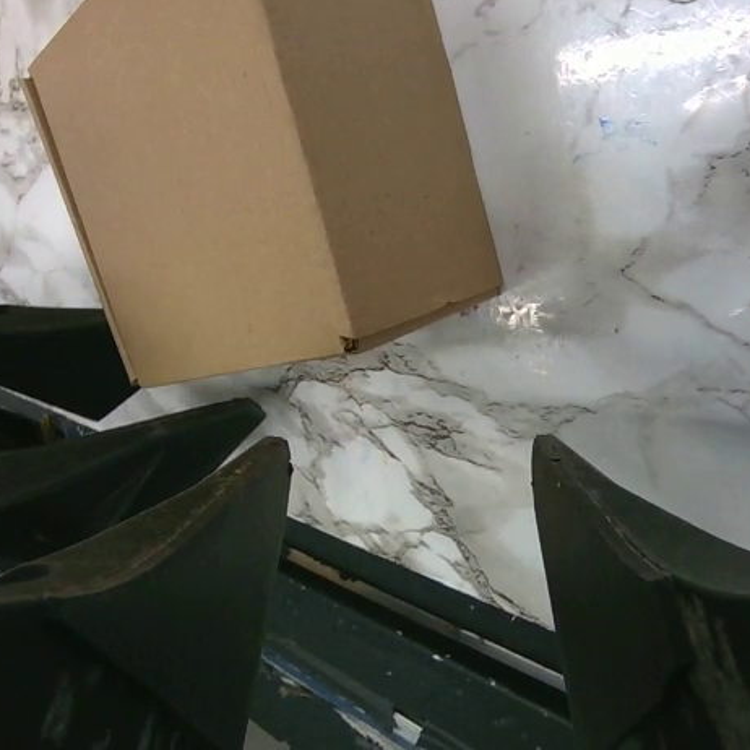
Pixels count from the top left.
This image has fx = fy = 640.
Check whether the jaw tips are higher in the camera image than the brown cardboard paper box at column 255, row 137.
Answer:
No.
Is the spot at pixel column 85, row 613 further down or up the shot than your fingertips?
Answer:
Down.
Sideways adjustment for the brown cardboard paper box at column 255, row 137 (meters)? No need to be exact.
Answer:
0.03 meters to the left.
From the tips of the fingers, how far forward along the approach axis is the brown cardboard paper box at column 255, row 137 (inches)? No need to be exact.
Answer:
2 inches.
